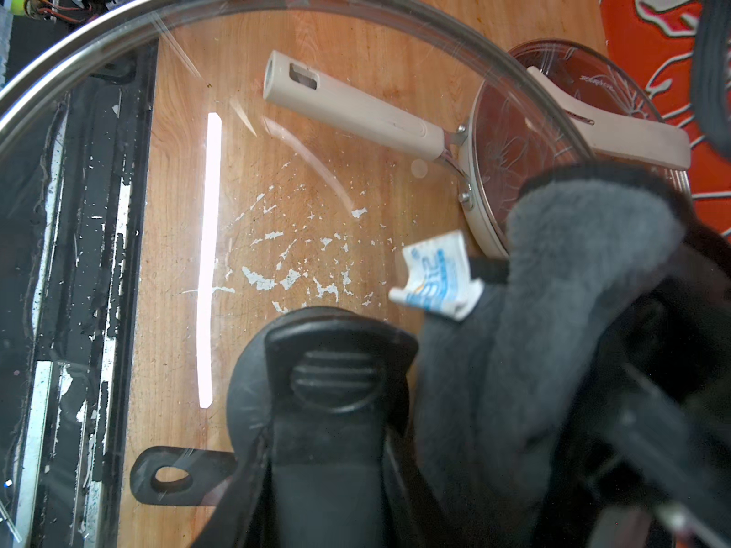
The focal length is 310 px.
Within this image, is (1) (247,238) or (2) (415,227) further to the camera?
(2) (415,227)

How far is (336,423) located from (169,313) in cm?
27.1

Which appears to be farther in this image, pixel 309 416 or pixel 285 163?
pixel 285 163

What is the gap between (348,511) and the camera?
0.246ft

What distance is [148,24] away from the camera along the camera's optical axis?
98 millimetres

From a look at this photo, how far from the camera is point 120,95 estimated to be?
0.946ft

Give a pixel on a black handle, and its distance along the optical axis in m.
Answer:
(325,375), 0.078 m

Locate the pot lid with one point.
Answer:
[530, 137]

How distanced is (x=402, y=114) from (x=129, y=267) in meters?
0.292

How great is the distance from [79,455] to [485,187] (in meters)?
0.440

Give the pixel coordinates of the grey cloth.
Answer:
(562, 285)

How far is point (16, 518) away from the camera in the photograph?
21.6 centimetres

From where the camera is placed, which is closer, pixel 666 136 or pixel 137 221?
pixel 137 221

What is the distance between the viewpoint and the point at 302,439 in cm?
7.8

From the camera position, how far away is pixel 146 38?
0.329ft

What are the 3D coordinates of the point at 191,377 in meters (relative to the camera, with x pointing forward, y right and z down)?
(0.278, -0.169, 0.093)

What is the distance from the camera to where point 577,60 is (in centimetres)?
40.8

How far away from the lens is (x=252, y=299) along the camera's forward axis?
0.309m

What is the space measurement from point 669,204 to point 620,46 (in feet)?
2.459

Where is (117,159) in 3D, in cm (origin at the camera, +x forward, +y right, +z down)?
(28.0, -25.4, -10.9)

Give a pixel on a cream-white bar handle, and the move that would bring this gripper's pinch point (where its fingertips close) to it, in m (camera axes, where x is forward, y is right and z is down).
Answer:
[620,133], offset (0.222, 0.247, -0.171)
